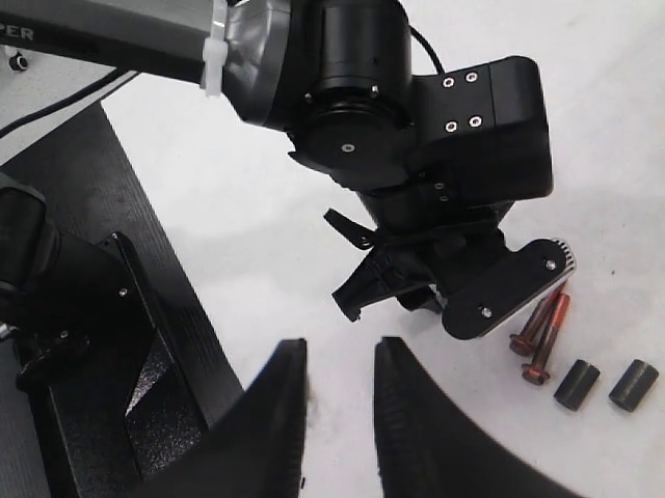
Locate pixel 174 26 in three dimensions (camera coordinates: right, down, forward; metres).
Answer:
(-0.067, -0.082, 0.211)

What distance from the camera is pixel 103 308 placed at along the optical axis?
0.499 metres

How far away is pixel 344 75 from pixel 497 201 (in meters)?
0.115

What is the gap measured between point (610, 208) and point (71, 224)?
1.808ft

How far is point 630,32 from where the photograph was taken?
47.7cm

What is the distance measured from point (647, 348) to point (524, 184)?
0.680 feet

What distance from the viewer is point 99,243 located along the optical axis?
1.816ft

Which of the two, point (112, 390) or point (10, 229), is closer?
point (10, 229)

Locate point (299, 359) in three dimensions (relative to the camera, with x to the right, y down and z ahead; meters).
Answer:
(-0.008, 0.028, 0.106)

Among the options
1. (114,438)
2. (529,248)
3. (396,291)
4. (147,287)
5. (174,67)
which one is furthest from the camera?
(147,287)

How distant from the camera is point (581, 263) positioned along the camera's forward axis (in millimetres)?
410

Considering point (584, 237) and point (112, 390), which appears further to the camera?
point (112, 390)

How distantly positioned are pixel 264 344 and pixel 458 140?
0.962 feet

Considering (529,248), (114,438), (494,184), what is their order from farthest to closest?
(114,438), (529,248), (494,184)

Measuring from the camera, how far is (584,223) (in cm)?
42.1

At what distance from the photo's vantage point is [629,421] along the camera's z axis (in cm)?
35.8

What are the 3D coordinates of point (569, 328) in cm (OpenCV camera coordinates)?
(17.8, 7.8, 39.3)

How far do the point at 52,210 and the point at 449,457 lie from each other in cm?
63.7

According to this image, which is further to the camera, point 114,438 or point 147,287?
point 147,287

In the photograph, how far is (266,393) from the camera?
0.091 metres

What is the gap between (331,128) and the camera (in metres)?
0.218

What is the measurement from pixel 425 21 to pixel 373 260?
1.088 ft

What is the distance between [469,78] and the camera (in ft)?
0.778
